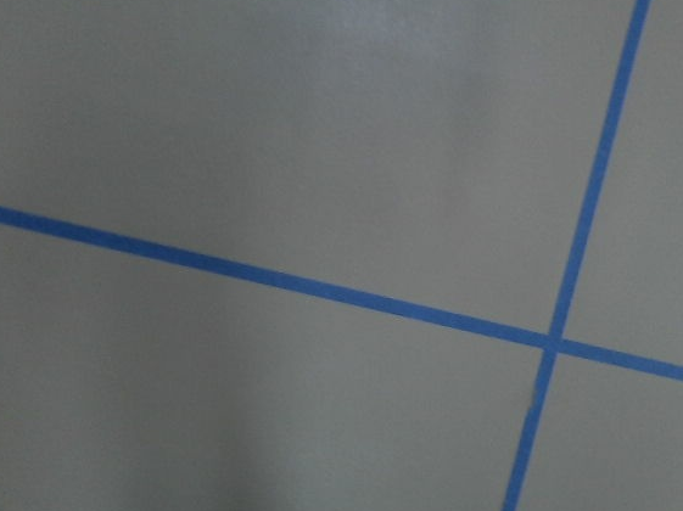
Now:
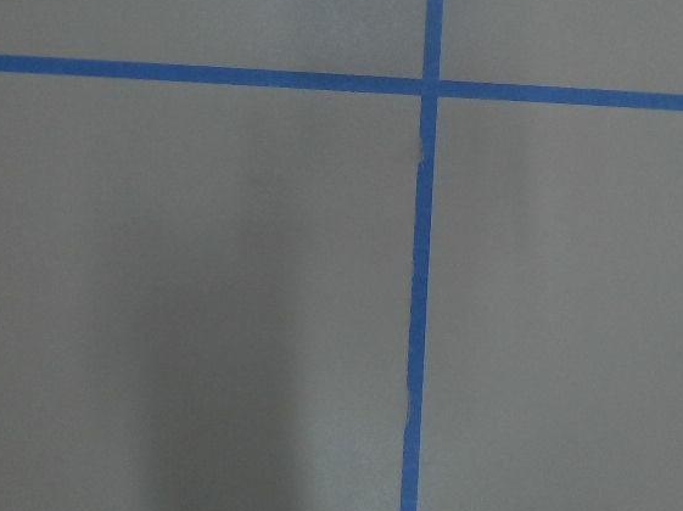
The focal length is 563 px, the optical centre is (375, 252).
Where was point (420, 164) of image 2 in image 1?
[529, 408]
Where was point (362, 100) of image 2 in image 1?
[491, 343]
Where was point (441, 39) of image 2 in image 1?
[570, 301]
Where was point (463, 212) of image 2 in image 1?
[557, 455]
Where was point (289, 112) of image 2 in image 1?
[425, 344]
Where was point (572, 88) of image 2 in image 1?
[670, 362]
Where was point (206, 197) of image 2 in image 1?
[335, 409]
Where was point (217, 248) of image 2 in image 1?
[336, 457]
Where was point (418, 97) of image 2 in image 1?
[540, 350]
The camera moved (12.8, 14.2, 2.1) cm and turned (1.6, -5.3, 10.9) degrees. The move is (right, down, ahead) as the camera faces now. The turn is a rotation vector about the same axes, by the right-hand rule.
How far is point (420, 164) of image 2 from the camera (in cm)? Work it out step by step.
Match in image 1: (529, 408)
Lens distortion: small
Corrected for the turn = (529, 408) rotated by (-1.6, 5.3, -10.9) degrees = (617, 392)
Shift in y = 392 − 164 = 228 px
Pixels from centre = 392 − 252 = 140 px
Depth = (focal length × move down − pixels from centre × move ahead) / shift = (563 × 14.2 − 140 × 2.1) / 228 = (7994.6 − 294) / 228 = 7700.6 / 228 = 33.8 cm
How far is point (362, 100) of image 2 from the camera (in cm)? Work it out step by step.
Match in image 1: (491, 343)
Lens distortion: small
Corrected for the turn = (491, 343) rotated by (-1.6, 5.3, -10.9) degrees = (564, 332)
Shift in y = 332 − 100 = 232 px
Pixels from centre = 332 − 252 = 80 px
Depth = (focal length × move down − pixels from centre × move ahead) / shift = (563 × 14.2 − 80 × 2.1) / 232 = (7994.6 − 168) / 232 = 7826.6 / 232 = 33.7 cm
